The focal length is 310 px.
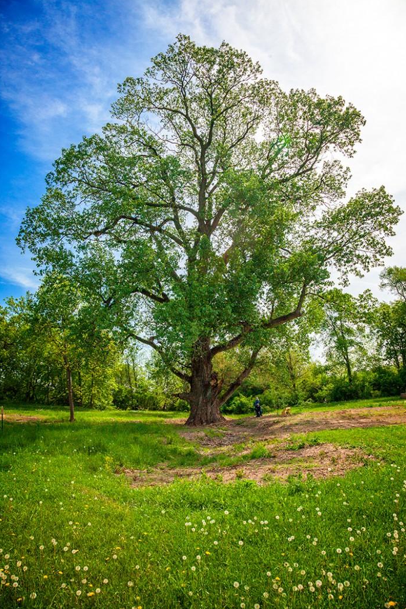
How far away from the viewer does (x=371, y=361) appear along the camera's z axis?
55.3 m

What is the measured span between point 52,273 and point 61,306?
6.53ft

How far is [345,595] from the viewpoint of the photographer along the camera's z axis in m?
3.46

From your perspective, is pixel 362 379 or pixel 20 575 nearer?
pixel 20 575

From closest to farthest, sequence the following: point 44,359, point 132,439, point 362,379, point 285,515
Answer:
point 285,515 < point 132,439 < point 44,359 < point 362,379

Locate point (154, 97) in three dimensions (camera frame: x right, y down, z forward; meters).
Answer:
(-3.31, -14.15, 21.33)

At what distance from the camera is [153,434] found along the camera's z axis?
617 inches

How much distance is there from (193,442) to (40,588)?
1169 centimetres

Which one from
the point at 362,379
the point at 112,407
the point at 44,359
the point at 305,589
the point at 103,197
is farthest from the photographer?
the point at 112,407

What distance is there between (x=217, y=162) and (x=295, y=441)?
18791 mm

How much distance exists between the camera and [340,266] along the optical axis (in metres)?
21.0

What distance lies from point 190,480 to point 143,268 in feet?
35.9

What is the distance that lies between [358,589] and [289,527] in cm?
156

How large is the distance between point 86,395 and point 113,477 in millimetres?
35272

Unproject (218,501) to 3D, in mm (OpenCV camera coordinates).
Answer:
(324, 4022, 6419)

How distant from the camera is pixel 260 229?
1883cm

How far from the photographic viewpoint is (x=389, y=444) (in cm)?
951

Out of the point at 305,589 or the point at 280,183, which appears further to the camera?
the point at 280,183

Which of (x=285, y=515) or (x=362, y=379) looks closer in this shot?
(x=285, y=515)

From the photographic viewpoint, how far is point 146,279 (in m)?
17.0

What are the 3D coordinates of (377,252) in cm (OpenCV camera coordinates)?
(1119, -336, 2016)

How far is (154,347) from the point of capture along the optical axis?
20772 mm

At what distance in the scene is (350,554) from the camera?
4.06 m
